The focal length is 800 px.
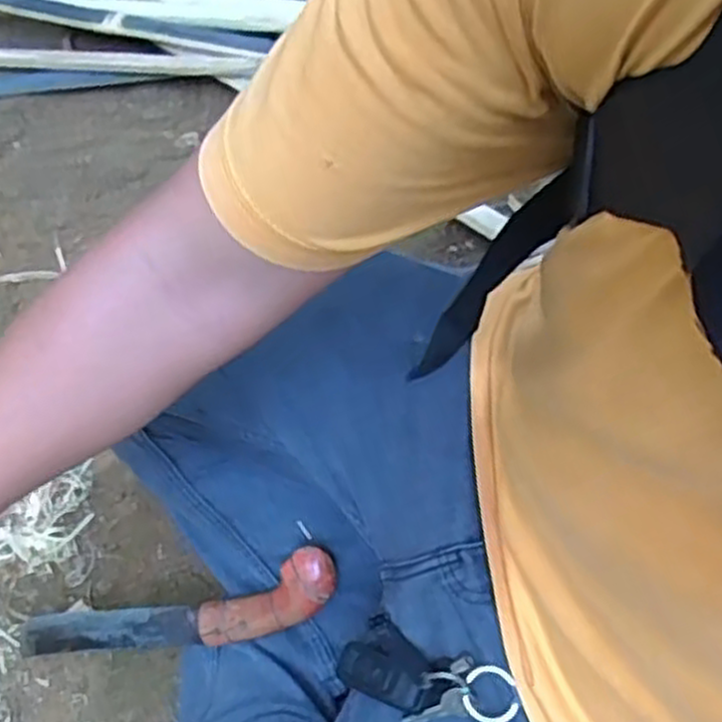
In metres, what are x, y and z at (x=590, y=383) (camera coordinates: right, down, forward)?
(0.084, 0.009, 0.309)

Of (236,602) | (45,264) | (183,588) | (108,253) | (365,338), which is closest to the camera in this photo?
(108,253)

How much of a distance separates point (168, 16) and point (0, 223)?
1.124 ft

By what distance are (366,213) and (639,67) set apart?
0.390ft

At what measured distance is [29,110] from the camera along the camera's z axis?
1024mm

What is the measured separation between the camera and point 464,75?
28.1cm

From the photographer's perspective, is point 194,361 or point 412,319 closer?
point 194,361

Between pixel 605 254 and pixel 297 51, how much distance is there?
0.445 ft

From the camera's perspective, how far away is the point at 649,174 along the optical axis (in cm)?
24.8

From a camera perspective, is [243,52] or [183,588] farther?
[243,52]

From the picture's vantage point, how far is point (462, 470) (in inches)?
20.39

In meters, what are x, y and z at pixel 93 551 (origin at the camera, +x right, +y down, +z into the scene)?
(-0.274, 0.195, 0.778)

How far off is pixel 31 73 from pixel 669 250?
1012mm

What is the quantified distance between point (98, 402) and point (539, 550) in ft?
0.795

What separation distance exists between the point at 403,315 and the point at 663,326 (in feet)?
1.010

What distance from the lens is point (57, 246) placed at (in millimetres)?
923

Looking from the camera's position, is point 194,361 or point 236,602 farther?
point 236,602

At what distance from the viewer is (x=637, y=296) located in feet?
0.863

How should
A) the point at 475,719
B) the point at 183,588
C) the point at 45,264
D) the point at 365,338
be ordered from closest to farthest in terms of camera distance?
the point at 475,719 < the point at 365,338 < the point at 183,588 < the point at 45,264

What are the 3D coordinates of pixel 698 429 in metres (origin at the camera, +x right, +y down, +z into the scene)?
(0.104, 0.022, 0.261)

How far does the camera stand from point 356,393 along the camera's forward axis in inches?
22.02

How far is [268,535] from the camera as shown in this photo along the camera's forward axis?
24.10 inches

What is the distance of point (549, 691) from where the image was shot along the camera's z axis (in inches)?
17.44
